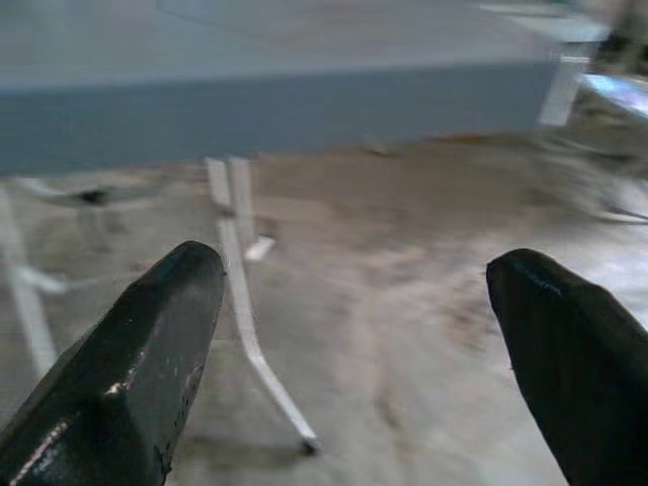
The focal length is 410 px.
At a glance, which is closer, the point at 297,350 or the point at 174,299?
the point at 174,299

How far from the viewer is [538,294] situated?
79 millimetres

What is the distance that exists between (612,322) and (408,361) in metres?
0.838

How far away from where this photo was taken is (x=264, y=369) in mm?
746

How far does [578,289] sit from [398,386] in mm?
808

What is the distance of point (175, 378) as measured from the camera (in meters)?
0.071

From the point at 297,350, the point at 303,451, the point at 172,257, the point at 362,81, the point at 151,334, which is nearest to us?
the point at 151,334

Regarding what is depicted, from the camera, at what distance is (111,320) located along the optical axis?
0.066 m

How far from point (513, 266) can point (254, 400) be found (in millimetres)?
793

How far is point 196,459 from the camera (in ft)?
2.429

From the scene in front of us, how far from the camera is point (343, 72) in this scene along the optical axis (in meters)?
0.190

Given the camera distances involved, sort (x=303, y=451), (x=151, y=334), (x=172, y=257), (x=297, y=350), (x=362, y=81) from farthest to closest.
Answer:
(x=297, y=350), (x=303, y=451), (x=362, y=81), (x=172, y=257), (x=151, y=334)

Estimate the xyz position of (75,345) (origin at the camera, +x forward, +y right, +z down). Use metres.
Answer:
(0.065, -0.041, 0.017)

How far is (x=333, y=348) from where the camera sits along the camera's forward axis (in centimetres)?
87.5

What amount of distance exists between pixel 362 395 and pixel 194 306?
2.596 feet

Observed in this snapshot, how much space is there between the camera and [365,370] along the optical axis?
84.3 centimetres

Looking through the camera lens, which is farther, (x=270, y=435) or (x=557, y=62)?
(x=270, y=435)

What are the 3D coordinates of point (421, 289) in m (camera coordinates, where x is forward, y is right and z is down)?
(1.006, 0.236, 0.121)

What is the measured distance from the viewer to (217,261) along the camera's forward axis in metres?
0.099

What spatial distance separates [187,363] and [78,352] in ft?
0.068

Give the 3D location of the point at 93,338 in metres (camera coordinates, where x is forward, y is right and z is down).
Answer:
(0.063, -0.036, 0.015)

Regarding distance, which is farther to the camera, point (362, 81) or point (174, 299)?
point (362, 81)

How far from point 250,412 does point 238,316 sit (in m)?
0.210
